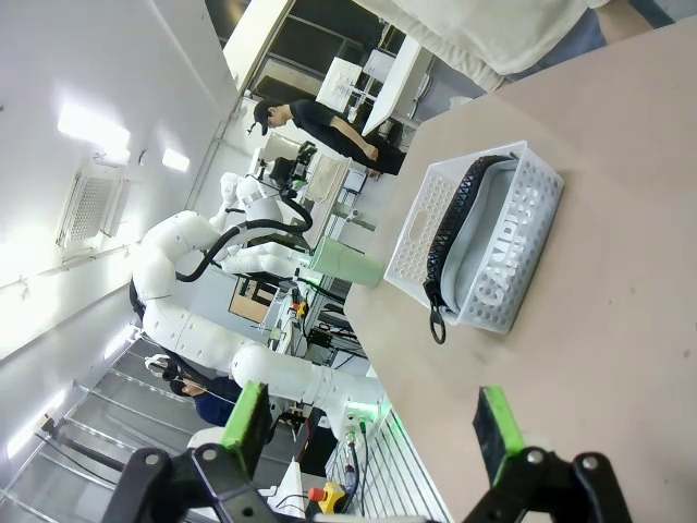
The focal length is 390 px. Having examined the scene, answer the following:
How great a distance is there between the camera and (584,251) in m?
0.336

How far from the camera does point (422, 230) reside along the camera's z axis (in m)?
0.673

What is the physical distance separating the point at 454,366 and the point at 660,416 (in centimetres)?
30.3

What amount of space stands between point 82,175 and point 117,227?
37.94 inches

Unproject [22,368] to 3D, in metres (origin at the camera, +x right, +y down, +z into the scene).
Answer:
(-2.692, 0.820, 2.357)

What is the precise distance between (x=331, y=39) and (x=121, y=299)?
4536 mm

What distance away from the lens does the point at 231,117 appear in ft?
17.105

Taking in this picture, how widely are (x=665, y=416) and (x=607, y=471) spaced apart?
20.0 centimetres

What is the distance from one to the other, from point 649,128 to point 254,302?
4.054 m

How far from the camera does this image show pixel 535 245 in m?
0.398

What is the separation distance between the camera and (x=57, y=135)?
1.987m

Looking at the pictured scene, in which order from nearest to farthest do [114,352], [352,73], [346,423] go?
[346,423] < [114,352] < [352,73]

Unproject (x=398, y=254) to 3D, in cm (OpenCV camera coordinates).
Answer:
(8.2, -2.5, 65.7)

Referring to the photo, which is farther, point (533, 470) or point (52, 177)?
point (52, 177)

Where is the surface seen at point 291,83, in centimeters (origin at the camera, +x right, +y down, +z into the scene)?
(-89.8, -287.8, 559.7)

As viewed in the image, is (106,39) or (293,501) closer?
(293,501)

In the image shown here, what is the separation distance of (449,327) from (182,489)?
1.593ft

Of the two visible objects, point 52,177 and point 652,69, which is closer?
point 652,69

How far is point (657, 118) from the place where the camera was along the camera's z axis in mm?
267

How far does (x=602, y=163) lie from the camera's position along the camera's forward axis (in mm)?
334

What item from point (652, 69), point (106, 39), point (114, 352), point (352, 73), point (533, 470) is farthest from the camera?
point (352, 73)

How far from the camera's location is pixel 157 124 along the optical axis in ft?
11.259

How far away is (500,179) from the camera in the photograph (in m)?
0.416
